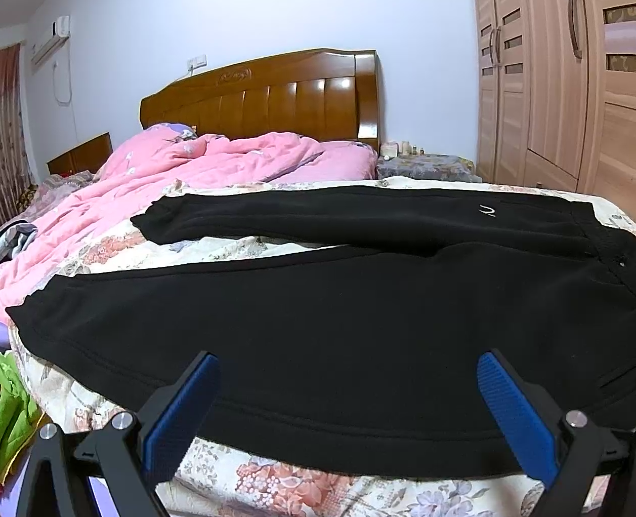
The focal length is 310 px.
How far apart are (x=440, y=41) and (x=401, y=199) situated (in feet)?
5.181

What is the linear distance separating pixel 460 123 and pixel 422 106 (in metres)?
0.253

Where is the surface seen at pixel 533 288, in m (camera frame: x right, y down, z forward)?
(0.206, 0.028, 0.247)

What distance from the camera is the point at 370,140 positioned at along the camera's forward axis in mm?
1685

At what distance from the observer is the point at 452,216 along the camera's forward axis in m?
0.404

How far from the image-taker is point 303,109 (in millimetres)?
1664

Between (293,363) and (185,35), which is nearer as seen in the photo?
(293,363)

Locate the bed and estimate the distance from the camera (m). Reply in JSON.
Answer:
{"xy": [301, 485], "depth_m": 0.158}

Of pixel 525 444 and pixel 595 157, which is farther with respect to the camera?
pixel 595 157

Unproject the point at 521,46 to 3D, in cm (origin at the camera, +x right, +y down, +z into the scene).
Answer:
(73.5, -81.7, 78.0)

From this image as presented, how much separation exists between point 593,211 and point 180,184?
3.297ft

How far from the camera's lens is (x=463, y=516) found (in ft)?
0.396

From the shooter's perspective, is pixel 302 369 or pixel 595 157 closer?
pixel 302 369

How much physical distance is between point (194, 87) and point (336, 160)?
132.0cm

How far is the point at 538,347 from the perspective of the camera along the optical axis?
196 mm

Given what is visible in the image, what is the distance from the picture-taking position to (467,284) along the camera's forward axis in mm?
273

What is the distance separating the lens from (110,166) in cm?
146.6

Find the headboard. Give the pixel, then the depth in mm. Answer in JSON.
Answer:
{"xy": [260, 101], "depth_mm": 1711}

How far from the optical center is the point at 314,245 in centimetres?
39.5

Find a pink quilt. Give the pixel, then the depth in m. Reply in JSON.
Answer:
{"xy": [189, 171], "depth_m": 1.107}
